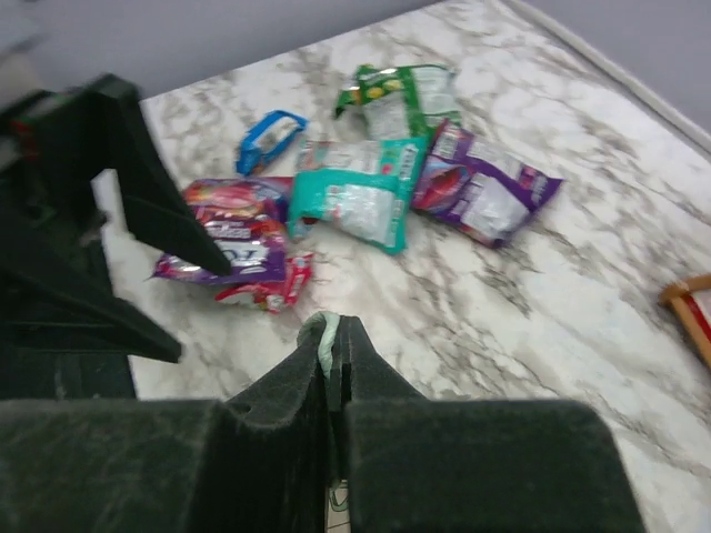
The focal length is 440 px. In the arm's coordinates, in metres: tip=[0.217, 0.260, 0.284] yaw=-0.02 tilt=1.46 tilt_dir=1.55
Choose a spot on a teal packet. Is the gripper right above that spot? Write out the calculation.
Teal packet: pixel (353, 185)
Where the gripper would land: (360, 461)
Offset right in the picture ≈ 0.001 m
Offset up in the picture ≈ 0.267 m
Picture right, in the arm's axes = (cos(yaw), sin(yaw)) = (cos(-0.02), sin(-0.02)) = (1.000, -0.020)
Picture up, in the arm's axes = (-sin(yaw), cos(yaw)) = (0.020, 1.000)
Move = offset right * picture right + offset up * picture up = 0.001 * (1.000, -0.020) + 0.267 * (0.020, 1.000) = (0.006, 0.267) m
Target = tip + move = (0.217, 0.260) + (0.006, 0.267) = (0.223, 0.527) m
Distance to move = sqrt(0.006^2 + 0.267^2) = 0.267 m
Lined up (within 0.02 m)? 0.267 >= 0.02, so no
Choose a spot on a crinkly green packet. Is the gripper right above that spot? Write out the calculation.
Crinkly green packet: pixel (403, 102)
Where the gripper would land: (360, 461)
Offset right in the picture ≈ 0.062 m
Offset up in the picture ≈ 0.372 m
Picture right, in the arm's axes = (cos(yaw), sin(yaw)) = (cos(-0.02), sin(-0.02)) = (1.000, -0.020)
Picture up, in the arm's axes = (-sin(yaw), cos(yaw)) = (0.020, 1.000)
Move = offset right * picture right + offset up * picture up = 0.062 * (1.000, -0.020) + 0.372 * (0.020, 1.000) = (0.069, 0.371) m
Target = tip + move = (0.217, 0.260) + (0.069, 0.371) = (0.286, 0.631) m
Distance to move = sqrt(0.069^2 + 0.371^2) = 0.377 m
Lined up (within 0.02 m)? 0.377 >= 0.02, so no
